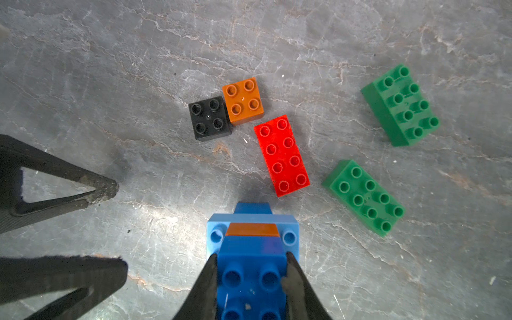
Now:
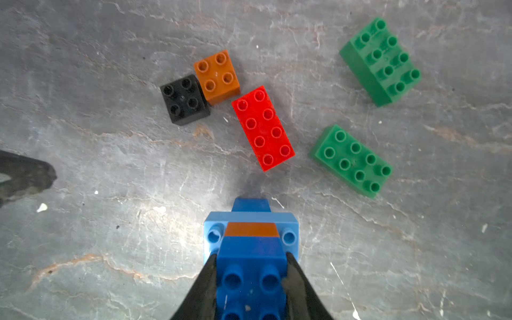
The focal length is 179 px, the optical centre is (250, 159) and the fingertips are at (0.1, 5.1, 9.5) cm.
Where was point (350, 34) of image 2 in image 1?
[373, 74]
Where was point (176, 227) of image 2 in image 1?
[185, 239]
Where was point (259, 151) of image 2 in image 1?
[276, 176]
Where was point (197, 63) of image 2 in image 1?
[226, 87]
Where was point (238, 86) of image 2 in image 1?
[262, 112]
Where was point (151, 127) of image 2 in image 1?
[174, 139]
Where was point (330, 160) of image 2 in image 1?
[344, 194]
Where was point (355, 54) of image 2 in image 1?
[376, 95]
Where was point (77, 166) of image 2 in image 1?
[99, 167]
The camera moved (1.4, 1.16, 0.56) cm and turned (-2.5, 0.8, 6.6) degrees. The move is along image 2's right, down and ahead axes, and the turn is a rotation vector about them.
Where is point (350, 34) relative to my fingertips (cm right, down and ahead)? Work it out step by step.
Match in image 1: (373, 74)
Lens distortion: small, but non-square pixels can throw off triangulation
Estimated depth: about 17.2 cm
Right of the camera: about 9.6 cm
Down from the camera: about -11.2 cm
Offset = (right, down, depth) - fingertips = (9.6, -11.2, 17.2) - (0.1, 5.1, 9.5) = (9.5, -16.3, 7.7) cm
Between the fingers? no
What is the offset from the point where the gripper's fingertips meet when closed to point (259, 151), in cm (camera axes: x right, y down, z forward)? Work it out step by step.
Match in image 1: (276, 176)
Lens distortion: small
With the camera's turn undone = (276, 176) rotated by (2.5, -0.8, -6.6) degrees = (275, 165)
Disparity in x = 275 - 259 = 16 px
Pixels from centre = 275 - 250 = 25 px
Depth = (focal length * move right - pixels from centre * move ahead) / disparity = (179 * 1.4 - 25 * 0.56) / 16 = (250.6 - 14) / 16 = 236.6 / 16 = 14.8 cm
Right of the camera = (x - centre x) * depth / focal length = (259 - 250) * 14.8 / 179 = 0.7 cm
Down from the camera = (y - centre y) * depth / focal length = (151 - 159) * 14.8 / 179 = -0.7 cm
Offset = (right, down, depth) - fingertips = (0.7, -0.7, 14.8) - (0.1, 5.1, 9.5) = (0.6, -5.8, 5.3) cm
Between the fingers? no
